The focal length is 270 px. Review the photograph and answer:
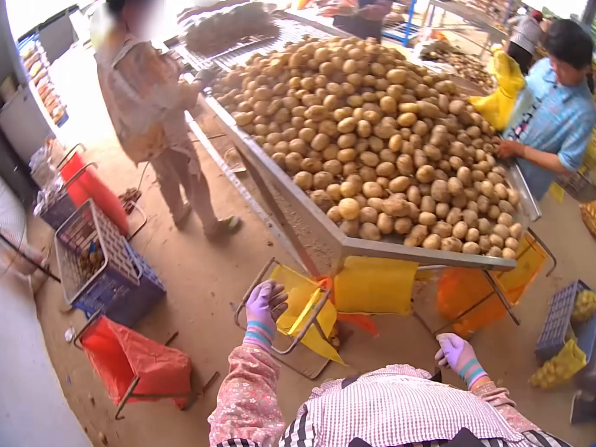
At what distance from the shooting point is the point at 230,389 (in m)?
0.40

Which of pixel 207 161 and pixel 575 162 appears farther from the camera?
pixel 207 161

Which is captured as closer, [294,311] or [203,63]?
[294,311]

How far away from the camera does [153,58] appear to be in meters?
0.68

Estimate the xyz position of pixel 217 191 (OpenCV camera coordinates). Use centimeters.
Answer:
(-58.0, -22.2, 184.9)

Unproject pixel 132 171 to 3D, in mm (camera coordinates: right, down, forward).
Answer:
(-1438, -431, 1953)

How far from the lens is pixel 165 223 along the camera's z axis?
5.508 ft

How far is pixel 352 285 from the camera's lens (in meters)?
0.86

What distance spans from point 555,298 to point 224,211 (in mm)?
2375

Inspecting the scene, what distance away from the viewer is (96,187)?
1216 mm

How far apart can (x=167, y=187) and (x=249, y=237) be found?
1.909ft

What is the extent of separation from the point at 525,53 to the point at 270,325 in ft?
12.64

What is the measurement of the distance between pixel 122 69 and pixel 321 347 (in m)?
1.17

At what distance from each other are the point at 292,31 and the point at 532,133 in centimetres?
155.8

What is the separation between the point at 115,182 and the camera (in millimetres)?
1888

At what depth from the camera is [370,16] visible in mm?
1246

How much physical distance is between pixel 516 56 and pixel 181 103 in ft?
12.26

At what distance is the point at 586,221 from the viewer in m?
1.44

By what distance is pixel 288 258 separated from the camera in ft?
4.98

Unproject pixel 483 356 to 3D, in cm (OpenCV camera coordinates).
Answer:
(108.3, 82.3, 117.9)

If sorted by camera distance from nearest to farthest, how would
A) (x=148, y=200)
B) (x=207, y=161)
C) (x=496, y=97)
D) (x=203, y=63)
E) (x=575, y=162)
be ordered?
(x=575, y=162) → (x=496, y=97) → (x=203, y=63) → (x=148, y=200) → (x=207, y=161)

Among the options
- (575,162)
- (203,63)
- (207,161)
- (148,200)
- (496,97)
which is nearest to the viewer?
(575,162)

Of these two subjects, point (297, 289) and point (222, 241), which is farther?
point (222, 241)
